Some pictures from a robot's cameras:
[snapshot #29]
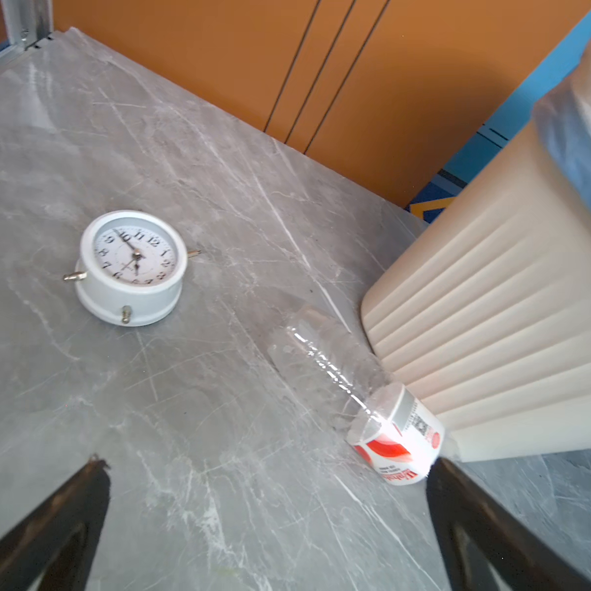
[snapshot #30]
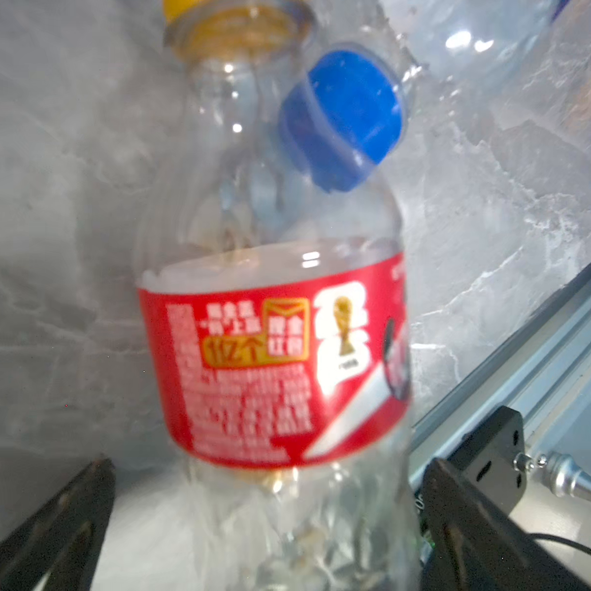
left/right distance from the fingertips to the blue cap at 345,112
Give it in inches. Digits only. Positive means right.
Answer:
0.8
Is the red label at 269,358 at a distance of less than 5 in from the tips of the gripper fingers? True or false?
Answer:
True
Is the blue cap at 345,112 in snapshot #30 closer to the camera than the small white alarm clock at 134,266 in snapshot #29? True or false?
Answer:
True
